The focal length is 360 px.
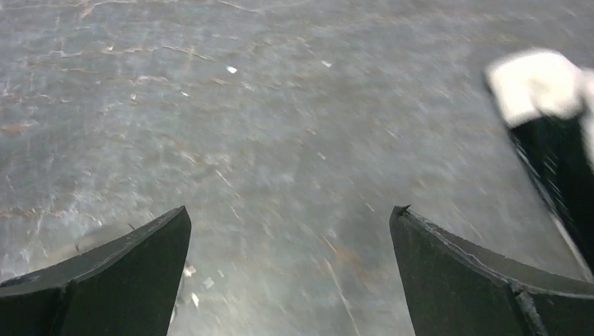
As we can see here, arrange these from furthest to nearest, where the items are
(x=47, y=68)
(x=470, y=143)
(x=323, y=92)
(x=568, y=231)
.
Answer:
(x=47, y=68)
(x=323, y=92)
(x=470, y=143)
(x=568, y=231)

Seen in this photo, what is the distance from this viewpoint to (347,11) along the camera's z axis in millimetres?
370

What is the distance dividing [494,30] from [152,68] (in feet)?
1.14

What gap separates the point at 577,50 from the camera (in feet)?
1.04

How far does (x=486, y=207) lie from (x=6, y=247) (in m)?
0.45

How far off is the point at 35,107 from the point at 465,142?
1.485 feet

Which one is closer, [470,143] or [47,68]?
[470,143]

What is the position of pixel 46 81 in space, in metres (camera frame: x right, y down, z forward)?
(-0.291, -0.101, 0.408)

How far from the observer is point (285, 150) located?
32.9cm

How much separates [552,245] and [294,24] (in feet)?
1.00

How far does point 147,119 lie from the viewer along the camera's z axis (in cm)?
36.6

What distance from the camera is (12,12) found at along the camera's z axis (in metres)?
0.46

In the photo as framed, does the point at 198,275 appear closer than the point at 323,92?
Yes

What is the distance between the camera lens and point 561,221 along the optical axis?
0.864 ft

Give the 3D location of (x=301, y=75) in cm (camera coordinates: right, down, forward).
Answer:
(0.5, -9.1, 35.3)

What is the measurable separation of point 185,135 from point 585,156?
0.32 m

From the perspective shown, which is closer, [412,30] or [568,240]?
[568,240]

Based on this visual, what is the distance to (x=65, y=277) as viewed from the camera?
7.6 centimetres

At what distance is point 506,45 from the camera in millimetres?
328

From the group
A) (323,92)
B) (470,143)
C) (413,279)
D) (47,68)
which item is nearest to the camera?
(413,279)

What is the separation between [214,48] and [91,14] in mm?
180

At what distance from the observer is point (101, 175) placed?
35.3 cm

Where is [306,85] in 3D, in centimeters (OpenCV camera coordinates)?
(0.9, -8.0, 34.9)
